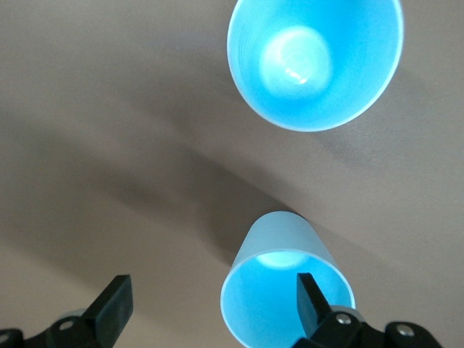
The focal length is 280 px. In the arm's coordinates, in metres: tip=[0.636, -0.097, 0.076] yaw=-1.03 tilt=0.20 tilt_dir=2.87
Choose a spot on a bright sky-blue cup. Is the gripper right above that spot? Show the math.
Bright sky-blue cup: pixel (312, 61)
Where the gripper would land: (233, 220)
Error right in the picture ≈ 0.059 m
Error up in the picture ≈ 0.127 m
Picture right, in the arm's axes = (cos(yaw), sin(yaw)) = (cos(-1.03), sin(-1.03)) = (0.515, -0.857)
Picture up, in the arm's axes = (-sin(yaw), cos(yaw)) = (0.857, 0.515)
Move = error right * picture right + error up * picture up = 0.059 * (0.515, -0.857) + 0.127 * (0.857, 0.515) = (0.139, 0.015) m
New position = tip + move = (0.636, -0.097) + (0.139, 0.015) = (0.775, -0.082) m
Length of the move = sqrt(0.139^2 + 0.015^2) = 0.140 m
Lined up (within 0.02 m)? 0.140 >= 0.02, so no
